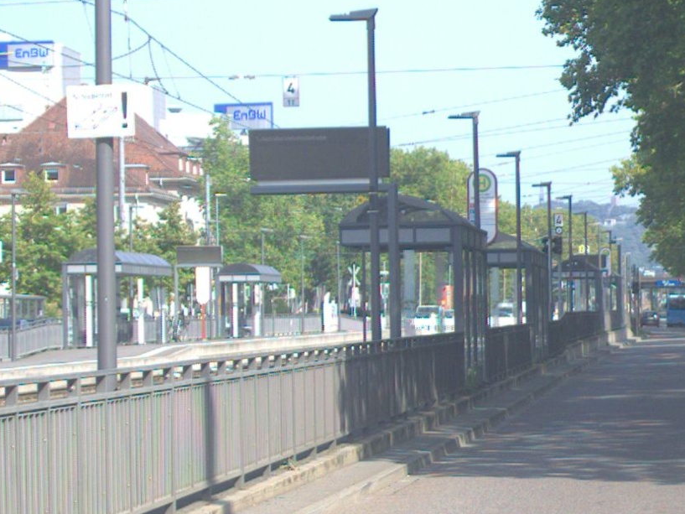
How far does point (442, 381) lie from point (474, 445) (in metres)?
2.58

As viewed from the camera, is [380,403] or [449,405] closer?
[380,403]

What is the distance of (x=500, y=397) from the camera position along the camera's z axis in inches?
1728

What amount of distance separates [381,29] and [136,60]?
15426 mm

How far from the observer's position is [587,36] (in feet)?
190

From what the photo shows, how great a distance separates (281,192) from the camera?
34.5 m

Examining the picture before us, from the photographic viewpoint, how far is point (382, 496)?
23529 millimetres

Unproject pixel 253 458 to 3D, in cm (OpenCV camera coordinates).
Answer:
(-63, 141, 2029)

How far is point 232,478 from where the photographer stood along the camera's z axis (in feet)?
64.2

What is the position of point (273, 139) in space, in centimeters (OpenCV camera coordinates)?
(-82, -138, 3430)

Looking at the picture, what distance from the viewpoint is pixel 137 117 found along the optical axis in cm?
1707

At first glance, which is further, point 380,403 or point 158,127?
point 380,403

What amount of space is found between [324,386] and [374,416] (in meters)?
3.53

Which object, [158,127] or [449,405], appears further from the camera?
[449,405]

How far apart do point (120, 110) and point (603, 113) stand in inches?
1521

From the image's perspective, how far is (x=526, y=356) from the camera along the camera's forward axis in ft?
170

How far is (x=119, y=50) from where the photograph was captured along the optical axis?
17.1 meters

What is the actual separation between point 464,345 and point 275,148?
18.5 feet

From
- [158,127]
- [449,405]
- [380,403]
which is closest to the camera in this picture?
[158,127]

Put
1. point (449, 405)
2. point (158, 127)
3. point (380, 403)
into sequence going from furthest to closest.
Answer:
point (449, 405), point (380, 403), point (158, 127)

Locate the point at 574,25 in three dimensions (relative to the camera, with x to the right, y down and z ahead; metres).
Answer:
(5.56, -5.52, 68.89)

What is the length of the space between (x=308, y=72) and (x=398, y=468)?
21246mm

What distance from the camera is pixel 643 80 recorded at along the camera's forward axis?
5498 cm
